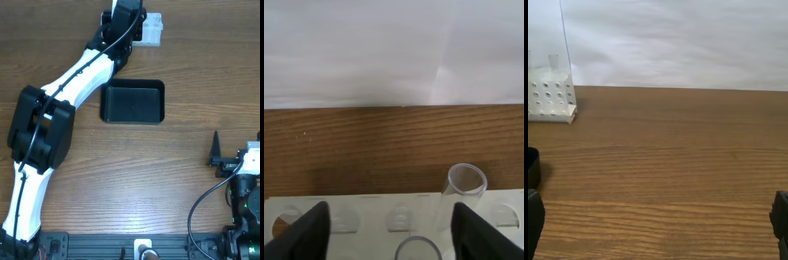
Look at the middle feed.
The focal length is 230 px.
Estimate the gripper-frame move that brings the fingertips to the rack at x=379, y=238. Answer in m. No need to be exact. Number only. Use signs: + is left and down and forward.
(+0.01, +0.03, +0.01)

